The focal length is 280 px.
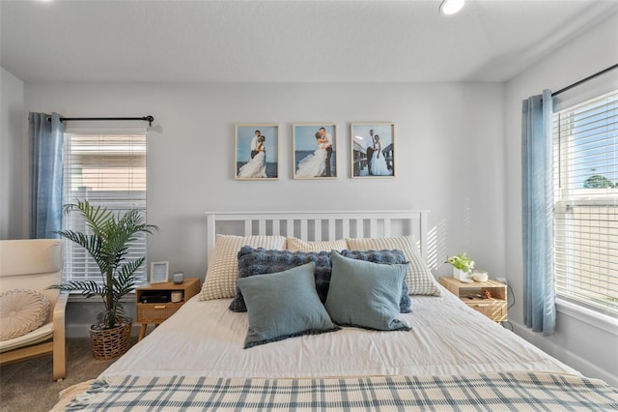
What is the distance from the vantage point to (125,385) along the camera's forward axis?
1027mm

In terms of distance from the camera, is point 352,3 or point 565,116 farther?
point 565,116

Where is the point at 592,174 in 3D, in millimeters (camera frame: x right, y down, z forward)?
(1987, -220, 1981)

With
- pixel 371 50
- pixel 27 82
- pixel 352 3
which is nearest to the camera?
pixel 352 3

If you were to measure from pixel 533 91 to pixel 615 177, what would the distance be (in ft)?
3.25

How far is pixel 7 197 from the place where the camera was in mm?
2576

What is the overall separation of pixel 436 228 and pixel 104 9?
119 inches

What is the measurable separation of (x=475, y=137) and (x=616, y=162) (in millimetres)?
1065

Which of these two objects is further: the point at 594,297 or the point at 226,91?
the point at 226,91

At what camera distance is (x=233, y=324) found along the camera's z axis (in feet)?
5.16

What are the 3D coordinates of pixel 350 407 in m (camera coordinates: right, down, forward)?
(0.13, 0.64, 0.90)

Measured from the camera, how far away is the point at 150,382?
40.9 inches

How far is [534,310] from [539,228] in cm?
65

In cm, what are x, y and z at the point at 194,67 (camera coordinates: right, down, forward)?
(-98, -118, 241)

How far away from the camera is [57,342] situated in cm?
198

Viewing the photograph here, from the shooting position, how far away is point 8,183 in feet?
8.49

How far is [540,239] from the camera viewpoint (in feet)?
7.23

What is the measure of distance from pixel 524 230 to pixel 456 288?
2.38 feet

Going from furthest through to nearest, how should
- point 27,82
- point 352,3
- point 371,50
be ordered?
point 27,82
point 371,50
point 352,3

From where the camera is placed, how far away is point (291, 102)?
2.71 metres

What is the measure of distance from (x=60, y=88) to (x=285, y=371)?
328 centimetres

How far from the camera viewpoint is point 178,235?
271 centimetres
